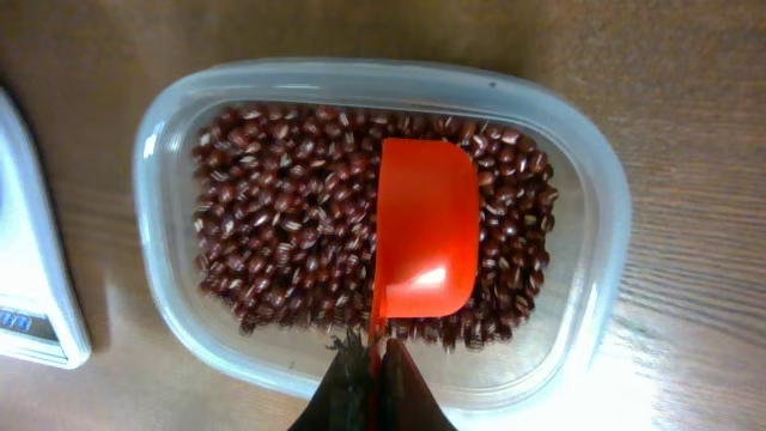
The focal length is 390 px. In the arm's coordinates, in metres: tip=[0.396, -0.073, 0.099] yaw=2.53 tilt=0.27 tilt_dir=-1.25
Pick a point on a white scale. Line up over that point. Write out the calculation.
White scale: at (43, 337)
Going straight down, the gripper lands at: (427, 228)
Offset right in the picture: about -0.261 m
Offset up in the picture: about -0.094 m
Picture right, in the arm's axes = (cos(yaw), sin(yaw)) = (cos(2.53), sin(2.53)) = (-0.819, 0.574)
Picture up, in the arm's axes = (-sin(yaw), cos(yaw)) = (-0.574, -0.819)
Move = offset right * picture right + offset up * picture up = -0.261 * (-0.819, 0.574) + (-0.094) * (-0.574, -0.819) = (0.268, -0.073) m
Goal = tip + move = (0.396, -0.073) + (0.268, -0.073) = (0.664, -0.146) m
Length of the move = sqrt(0.268^2 + (-0.073)^2) = 0.278 m
Lined up before moving (within 0.02 m)? 0.278 >= 0.02, so no
